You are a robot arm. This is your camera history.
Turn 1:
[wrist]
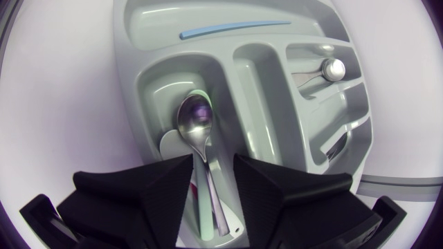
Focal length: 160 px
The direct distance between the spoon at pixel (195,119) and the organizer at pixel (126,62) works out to 6.1 cm.
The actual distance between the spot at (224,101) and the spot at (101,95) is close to 10.1 cm.
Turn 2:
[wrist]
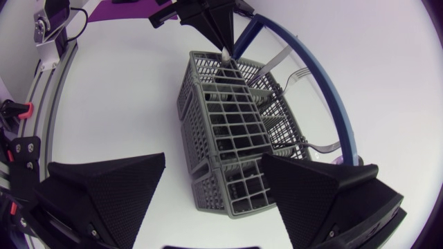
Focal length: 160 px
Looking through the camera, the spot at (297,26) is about 63.8 cm away.
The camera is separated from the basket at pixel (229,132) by 16.2 cm.
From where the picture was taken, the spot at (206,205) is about 17.5 cm away.
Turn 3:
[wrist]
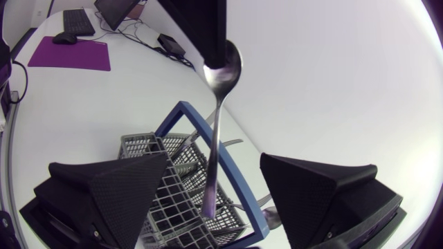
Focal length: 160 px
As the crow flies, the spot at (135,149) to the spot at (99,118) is 20.0 cm.
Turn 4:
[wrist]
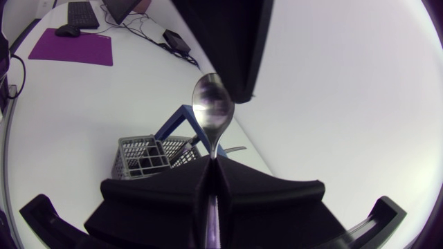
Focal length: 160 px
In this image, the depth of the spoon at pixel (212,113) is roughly 10.9 cm.
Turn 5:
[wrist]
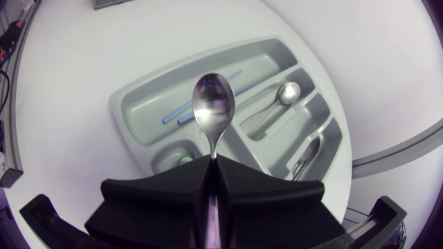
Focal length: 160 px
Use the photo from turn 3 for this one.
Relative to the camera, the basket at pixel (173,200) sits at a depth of 19.0 cm.
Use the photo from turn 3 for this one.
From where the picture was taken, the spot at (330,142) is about 53.8 cm away.
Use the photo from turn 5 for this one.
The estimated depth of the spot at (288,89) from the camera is 29.9 cm.
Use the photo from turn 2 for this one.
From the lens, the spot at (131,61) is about 31.5 cm away.
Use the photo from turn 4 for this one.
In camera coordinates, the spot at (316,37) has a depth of 54.6 cm.
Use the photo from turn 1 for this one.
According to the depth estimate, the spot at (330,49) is 17.1 cm from the camera.
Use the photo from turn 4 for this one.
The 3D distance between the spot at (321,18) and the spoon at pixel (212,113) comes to 80.1 cm.
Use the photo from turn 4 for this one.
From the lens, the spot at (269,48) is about 69.8 cm away.
